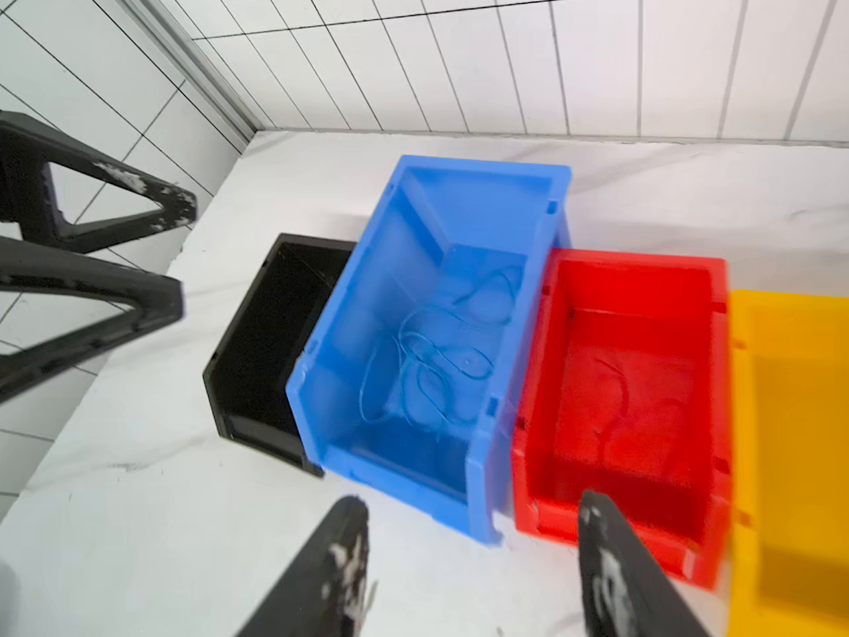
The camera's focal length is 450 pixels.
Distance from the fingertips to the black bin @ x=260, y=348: 39.2 cm.
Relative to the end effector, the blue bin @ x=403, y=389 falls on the left.
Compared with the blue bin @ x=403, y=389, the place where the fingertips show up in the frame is lower.
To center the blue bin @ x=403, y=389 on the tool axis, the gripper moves 6.4 cm left and 18.7 cm down.
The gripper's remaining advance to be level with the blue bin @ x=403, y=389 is 25.1 cm.
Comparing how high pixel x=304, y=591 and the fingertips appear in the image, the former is lower.
